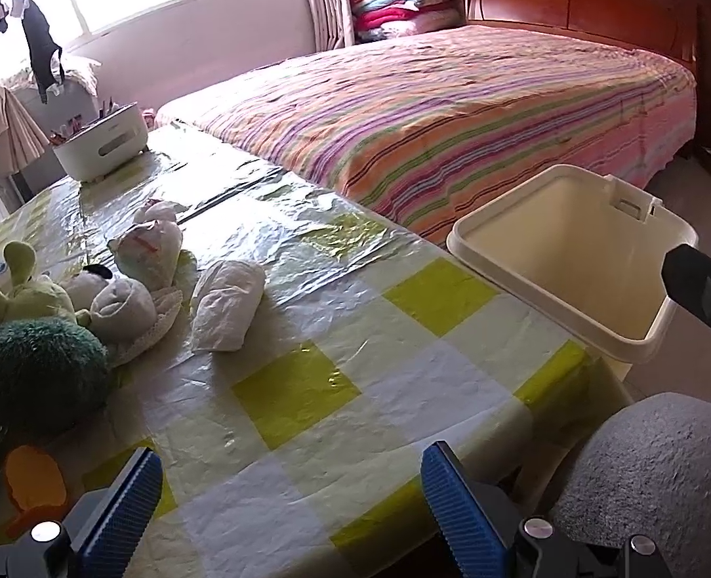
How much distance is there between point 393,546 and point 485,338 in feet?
0.404

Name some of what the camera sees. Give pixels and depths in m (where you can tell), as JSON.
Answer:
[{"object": "grey knee", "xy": [666, 487]}, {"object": "white basket", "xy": [102, 149], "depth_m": 0.682}, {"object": "cream bin", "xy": [568, 260], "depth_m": 0.415}, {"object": "striped bed", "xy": [456, 113], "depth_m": 0.553}, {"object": "checked table", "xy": [312, 395], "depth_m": 0.210}, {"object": "crumpled white bag", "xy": [228, 303], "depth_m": 0.238}]

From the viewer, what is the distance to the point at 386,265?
11.43 inches

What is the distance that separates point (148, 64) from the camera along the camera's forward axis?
218.0 centimetres

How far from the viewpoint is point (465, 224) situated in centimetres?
29.9

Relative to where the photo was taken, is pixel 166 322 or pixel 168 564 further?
pixel 166 322

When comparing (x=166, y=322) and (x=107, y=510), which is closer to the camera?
(x=107, y=510)

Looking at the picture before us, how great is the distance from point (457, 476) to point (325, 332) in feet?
0.529

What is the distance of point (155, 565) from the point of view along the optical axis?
13.9 cm

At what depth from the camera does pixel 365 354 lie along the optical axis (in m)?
0.228

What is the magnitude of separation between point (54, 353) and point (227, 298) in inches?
4.42

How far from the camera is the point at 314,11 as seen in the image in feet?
8.364

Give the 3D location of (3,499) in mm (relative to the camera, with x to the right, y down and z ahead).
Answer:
(-235, 137, 165)

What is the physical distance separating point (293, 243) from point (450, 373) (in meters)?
0.186

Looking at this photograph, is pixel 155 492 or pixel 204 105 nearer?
pixel 155 492

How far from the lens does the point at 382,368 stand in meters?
0.218

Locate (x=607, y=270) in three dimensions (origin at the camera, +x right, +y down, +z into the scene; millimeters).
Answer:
(277, -29, 379)

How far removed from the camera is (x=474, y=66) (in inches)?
34.98
